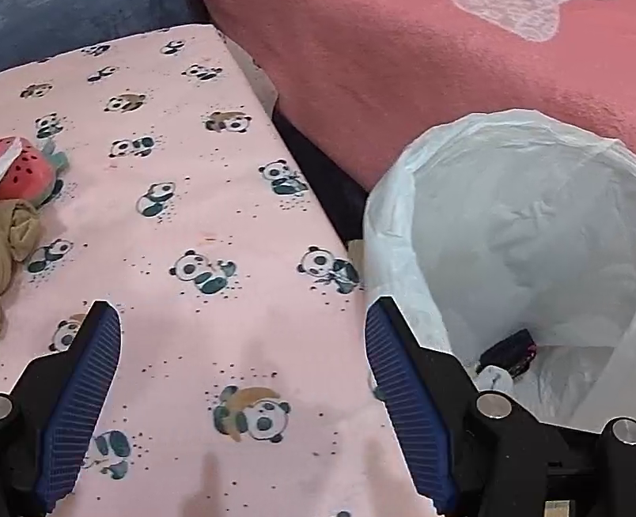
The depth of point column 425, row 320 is 23 centimetres.
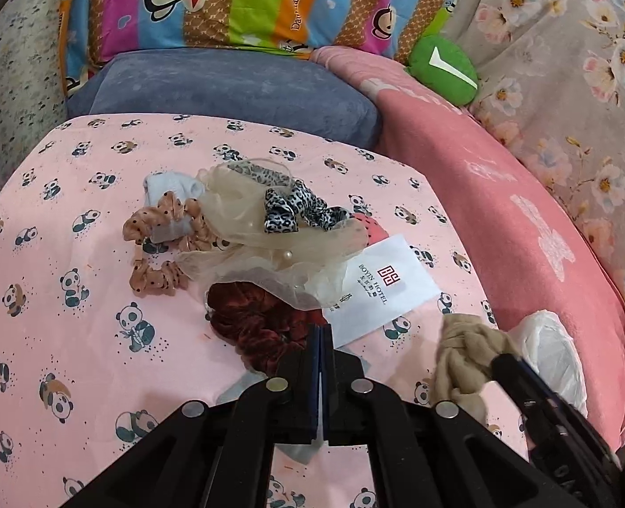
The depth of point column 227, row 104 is 46 centimetres.
